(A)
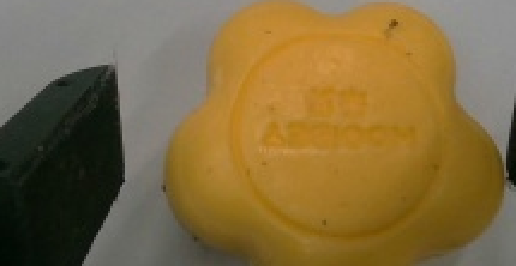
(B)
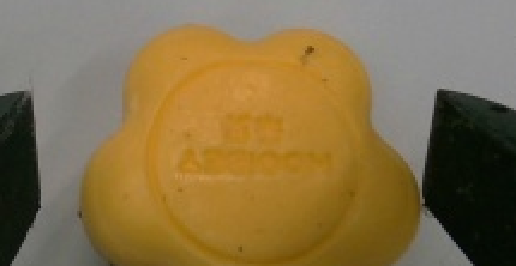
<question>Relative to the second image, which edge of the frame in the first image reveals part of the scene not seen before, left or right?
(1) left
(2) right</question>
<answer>(1)</answer>
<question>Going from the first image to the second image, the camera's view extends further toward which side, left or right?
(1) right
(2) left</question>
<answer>(1)</answer>
